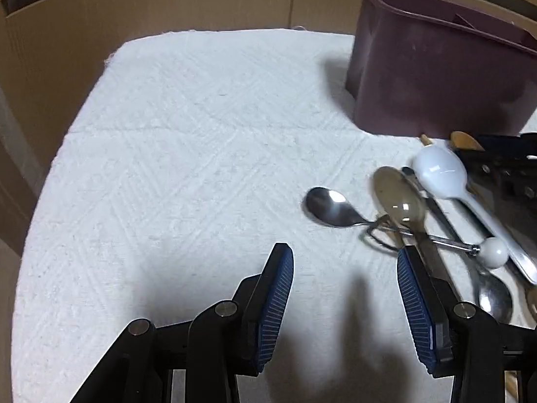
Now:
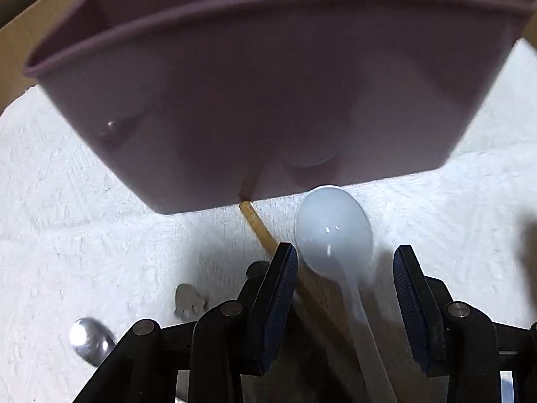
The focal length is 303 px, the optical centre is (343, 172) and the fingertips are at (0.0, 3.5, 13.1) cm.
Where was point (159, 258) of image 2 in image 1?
[375, 155]
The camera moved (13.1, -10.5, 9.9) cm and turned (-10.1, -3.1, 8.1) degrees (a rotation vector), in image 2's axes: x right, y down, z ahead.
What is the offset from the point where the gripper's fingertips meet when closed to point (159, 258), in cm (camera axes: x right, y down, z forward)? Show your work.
Same point in image 1: (375, 155)
Lens distortion: too large to triangulate
Depth ≈ 13.3 cm
Right of the camera ≈ -9.7 cm
Down from the camera ≈ 4.5 cm
Offset = (right, down, depth) − fingertips = (-9.7, 4.5, 13.3) − (0.0, 3.5, 13.1) = (-9.7, 1.0, 0.2) cm
Would the fingertips close on that exact spot? no
